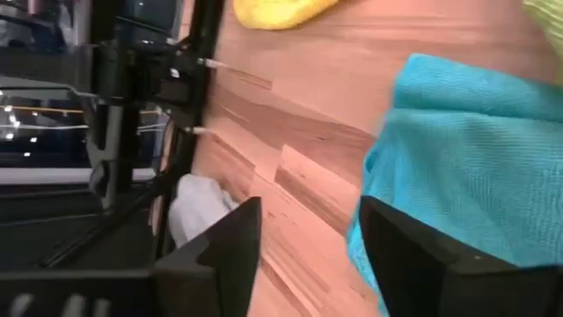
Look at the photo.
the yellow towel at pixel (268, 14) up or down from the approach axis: up
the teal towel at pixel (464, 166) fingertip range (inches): 3.8
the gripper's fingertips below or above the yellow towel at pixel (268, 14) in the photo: below
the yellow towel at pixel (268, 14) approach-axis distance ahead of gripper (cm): 23.6
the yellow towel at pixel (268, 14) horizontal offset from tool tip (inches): left: 1.2
